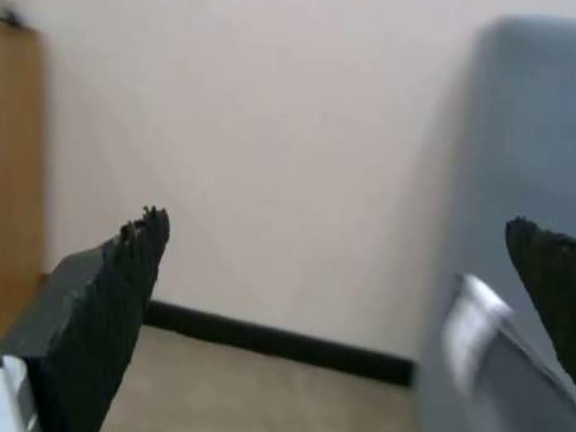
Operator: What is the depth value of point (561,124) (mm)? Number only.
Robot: 609
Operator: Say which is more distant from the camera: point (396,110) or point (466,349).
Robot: point (396,110)
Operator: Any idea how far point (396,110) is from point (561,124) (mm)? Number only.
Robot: 281
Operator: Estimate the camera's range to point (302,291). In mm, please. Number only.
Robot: 880
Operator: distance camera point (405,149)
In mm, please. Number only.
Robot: 802
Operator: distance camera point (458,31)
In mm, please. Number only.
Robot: 749
